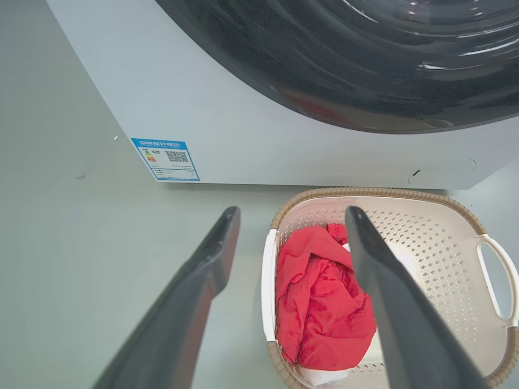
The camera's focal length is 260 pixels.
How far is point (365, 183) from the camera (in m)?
0.454
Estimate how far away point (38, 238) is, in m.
0.414
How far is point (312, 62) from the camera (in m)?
0.235
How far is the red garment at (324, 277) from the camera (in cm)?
28.9
